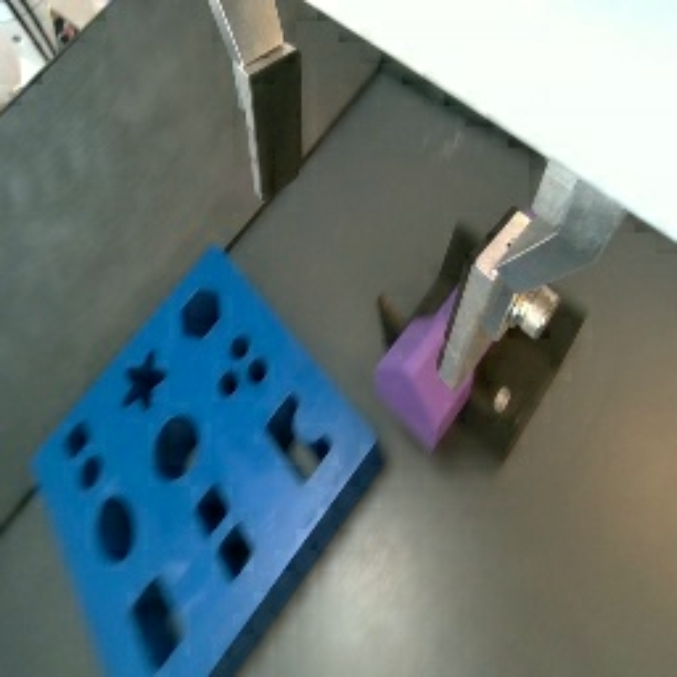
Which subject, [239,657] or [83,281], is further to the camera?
[83,281]

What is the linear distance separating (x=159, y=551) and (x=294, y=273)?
0.23 m

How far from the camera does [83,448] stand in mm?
391

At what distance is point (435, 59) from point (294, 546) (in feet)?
0.88

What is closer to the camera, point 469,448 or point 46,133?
point 469,448

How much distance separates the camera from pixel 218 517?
1.147 feet

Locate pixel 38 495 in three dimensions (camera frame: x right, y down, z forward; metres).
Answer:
(-0.301, 0.120, 0.422)

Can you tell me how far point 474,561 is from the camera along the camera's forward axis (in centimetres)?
30.8

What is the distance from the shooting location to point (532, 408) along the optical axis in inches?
12.99

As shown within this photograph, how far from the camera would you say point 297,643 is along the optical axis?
1.041 ft

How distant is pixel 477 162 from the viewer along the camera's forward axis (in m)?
0.44

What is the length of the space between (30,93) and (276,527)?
0.38 m

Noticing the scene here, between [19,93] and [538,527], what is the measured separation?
53.6 centimetres

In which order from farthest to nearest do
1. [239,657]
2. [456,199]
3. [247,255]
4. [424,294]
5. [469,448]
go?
1. [247,255]
2. [456,199]
3. [424,294]
4. [469,448]
5. [239,657]

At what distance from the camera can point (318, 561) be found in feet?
1.10

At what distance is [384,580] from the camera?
0.32 metres

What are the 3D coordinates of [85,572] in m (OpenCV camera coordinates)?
(-0.194, 0.138, 0.325)

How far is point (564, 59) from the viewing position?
0.06 meters

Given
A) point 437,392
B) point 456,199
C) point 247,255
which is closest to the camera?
point 437,392

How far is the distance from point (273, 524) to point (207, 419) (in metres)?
0.09

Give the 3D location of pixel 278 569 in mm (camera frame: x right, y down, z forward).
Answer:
(-36, 121, 291)

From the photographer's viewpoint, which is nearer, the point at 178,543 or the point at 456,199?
the point at 178,543

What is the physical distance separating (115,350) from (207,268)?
5.08 inches
